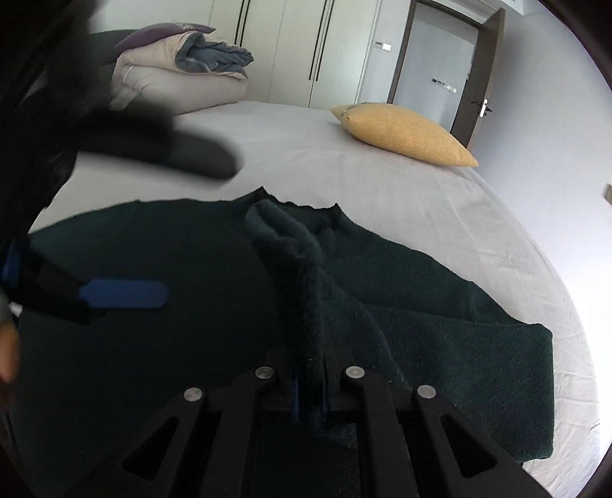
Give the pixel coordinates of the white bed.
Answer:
[402, 199]

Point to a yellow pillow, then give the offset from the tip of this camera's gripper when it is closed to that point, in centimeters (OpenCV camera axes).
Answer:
(406, 130), offset (29.2, -42.5, 43.5)

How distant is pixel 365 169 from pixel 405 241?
239 millimetres

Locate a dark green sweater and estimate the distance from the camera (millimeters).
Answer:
[172,344], 139 millimeters

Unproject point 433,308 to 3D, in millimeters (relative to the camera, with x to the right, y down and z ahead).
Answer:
(116, 41, 189)

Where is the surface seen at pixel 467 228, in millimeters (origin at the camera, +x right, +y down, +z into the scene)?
(295, -65, 353)

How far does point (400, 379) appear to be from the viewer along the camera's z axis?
0.456ft

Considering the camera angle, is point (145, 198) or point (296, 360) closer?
point (296, 360)

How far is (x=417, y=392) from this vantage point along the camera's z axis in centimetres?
6.3

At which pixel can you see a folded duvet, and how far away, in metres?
(180, 81), 0.671 metres

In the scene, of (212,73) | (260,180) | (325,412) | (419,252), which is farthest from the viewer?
(212,73)

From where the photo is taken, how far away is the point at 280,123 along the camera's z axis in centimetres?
67.9

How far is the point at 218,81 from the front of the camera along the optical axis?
83.7cm

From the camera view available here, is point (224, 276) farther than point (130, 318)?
Yes

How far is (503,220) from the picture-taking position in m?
0.43

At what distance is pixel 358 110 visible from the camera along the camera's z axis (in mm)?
571

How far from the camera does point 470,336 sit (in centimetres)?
17.0

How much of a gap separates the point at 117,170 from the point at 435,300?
56.7 cm

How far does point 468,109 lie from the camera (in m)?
1.71

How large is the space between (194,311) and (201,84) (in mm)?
1122

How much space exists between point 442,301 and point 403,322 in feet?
0.18
